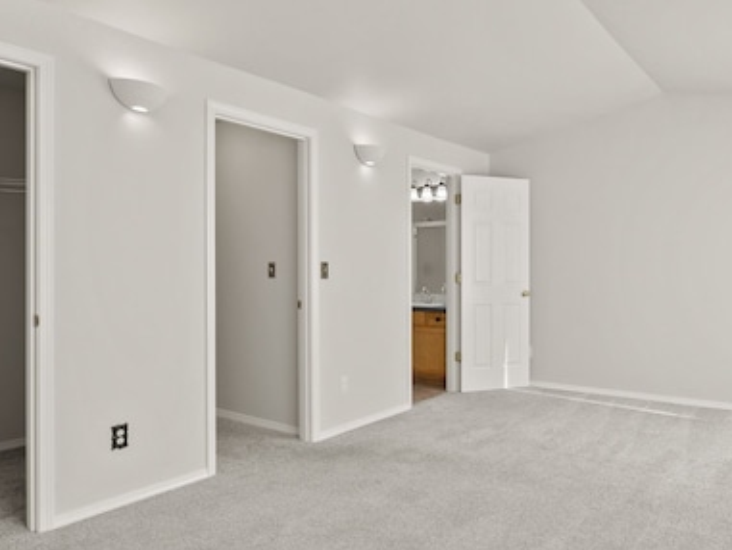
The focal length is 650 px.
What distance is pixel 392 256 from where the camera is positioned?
516 centimetres

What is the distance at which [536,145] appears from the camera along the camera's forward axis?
6279 millimetres

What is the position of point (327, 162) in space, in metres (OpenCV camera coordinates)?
(-0.26, -0.78, 4.49)

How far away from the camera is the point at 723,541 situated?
282 cm

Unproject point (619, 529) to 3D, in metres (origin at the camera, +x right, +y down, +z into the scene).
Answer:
(1.13, 1.14, 2.94)

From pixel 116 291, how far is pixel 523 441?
2.76 metres

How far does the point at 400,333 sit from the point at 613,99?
8.88 feet

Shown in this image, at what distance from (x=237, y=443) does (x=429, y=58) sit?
2.80m

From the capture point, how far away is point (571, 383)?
6.12 metres

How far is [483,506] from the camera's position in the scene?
126 inches

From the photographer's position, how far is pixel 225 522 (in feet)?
9.91

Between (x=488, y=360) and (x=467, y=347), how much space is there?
0.88 feet

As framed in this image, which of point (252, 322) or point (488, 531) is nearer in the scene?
point (488, 531)

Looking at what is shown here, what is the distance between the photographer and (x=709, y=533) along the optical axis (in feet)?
9.52

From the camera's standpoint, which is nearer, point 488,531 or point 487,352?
point 488,531

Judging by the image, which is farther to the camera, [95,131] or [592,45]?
[592,45]

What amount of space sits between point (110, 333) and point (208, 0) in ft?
5.46

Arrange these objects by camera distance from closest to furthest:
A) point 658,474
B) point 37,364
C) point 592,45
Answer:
point 37,364, point 658,474, point 592,45

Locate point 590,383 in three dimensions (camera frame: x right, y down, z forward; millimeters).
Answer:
(2065, 993, 6013)

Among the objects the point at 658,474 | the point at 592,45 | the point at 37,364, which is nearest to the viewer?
the point at 37,364

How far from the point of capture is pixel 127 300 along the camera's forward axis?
10.6ft

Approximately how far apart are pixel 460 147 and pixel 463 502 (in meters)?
3.68

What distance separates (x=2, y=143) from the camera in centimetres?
432
